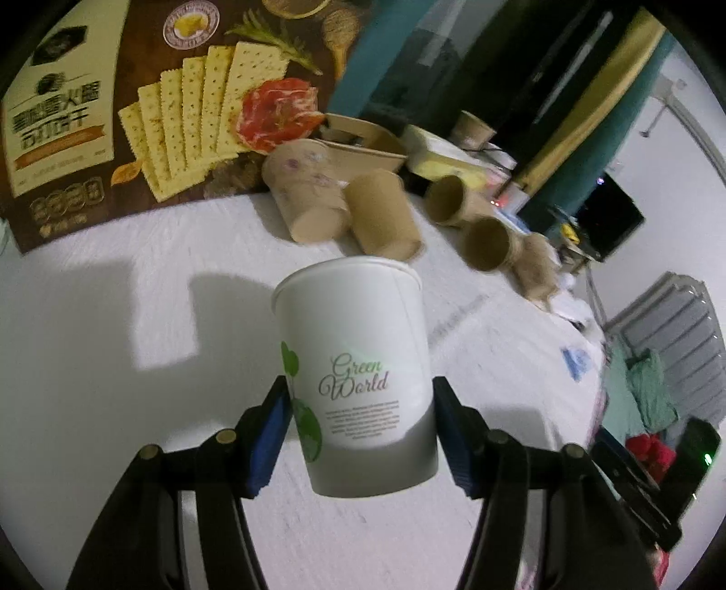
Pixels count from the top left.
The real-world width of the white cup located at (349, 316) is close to 52 millimeters.
